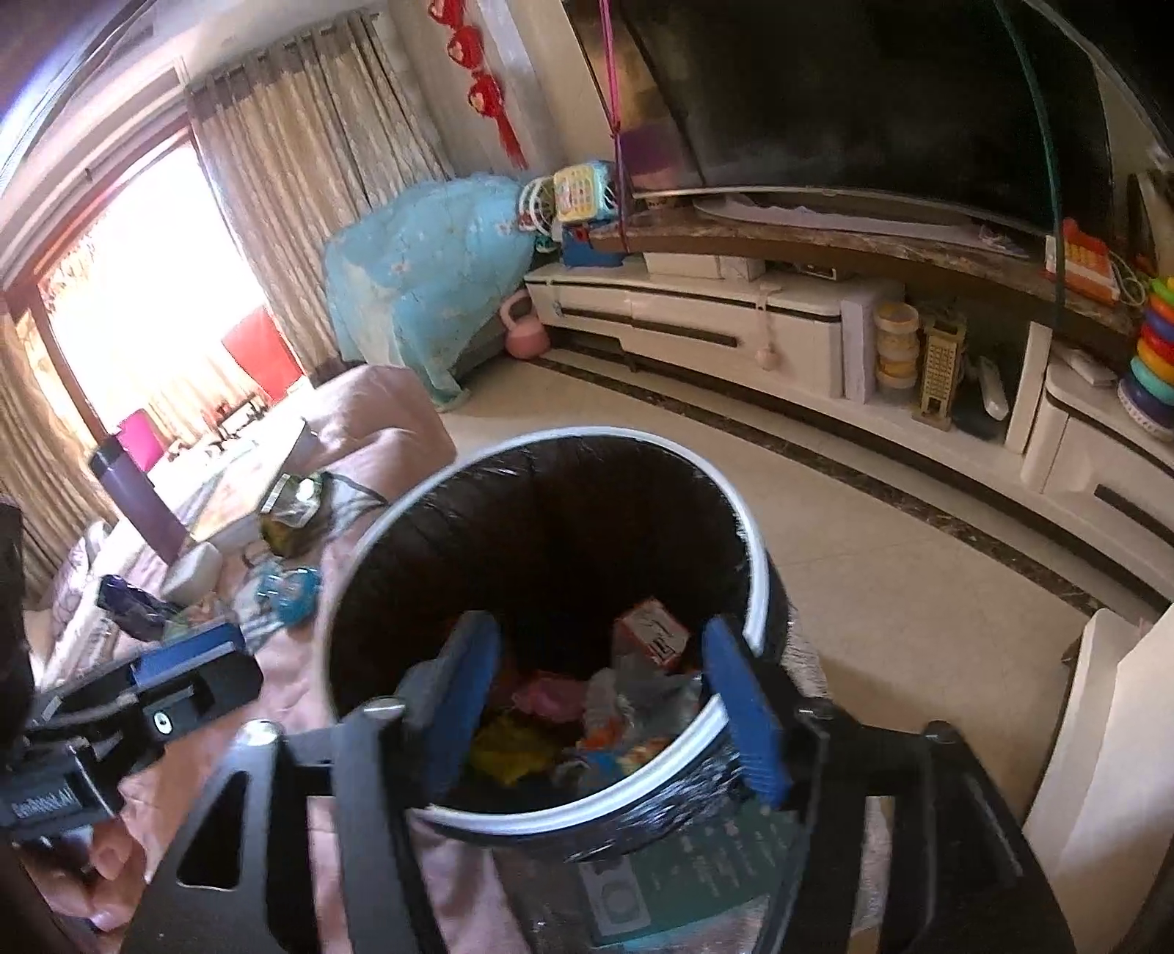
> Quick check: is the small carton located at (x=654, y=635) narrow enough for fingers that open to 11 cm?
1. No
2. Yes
2.
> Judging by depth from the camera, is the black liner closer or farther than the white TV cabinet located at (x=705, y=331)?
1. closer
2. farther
1.
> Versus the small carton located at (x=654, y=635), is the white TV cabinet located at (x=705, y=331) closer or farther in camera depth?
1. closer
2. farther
2.
